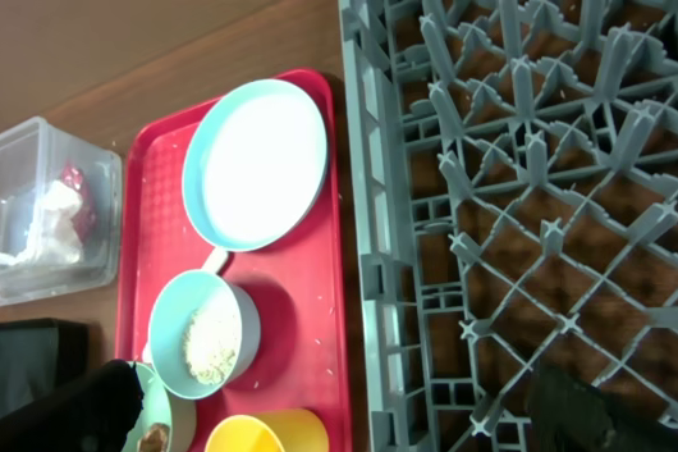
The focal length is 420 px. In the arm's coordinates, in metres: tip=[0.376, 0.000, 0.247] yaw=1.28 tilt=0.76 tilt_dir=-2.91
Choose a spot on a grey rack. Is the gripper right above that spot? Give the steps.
Grey rack: pixel (540, 192)
Where the gripper would land: (471, 340)
Error right in the image ≈ 0.056 m
Error up in the image ≈ 0.109 m
Image right, in the arm's axes = (cos(yaw), sin(yaw)) = (cos(1.28), sin(1.28)) = (0.287, 0.958)
Image up, in the arm's axes = (-sin(yaw), cos(yaw)) = (-0.958, 0.287)
Move = error right × image right + error up × image up = 0.056 × (0.287, 0.958) + 0.109 × (-0.958, 0.287) = (-0.088, 0.085) m
Goal = tip + move = (0.376, 0.000) + (-0.088, 0.085) = (0.288, 0.085) m
Distance to move = √((-0.088)² + 0.085²) = 0.122 m
Lined up (within 0.02 m)? 0.122 ≥ 0.02, so no
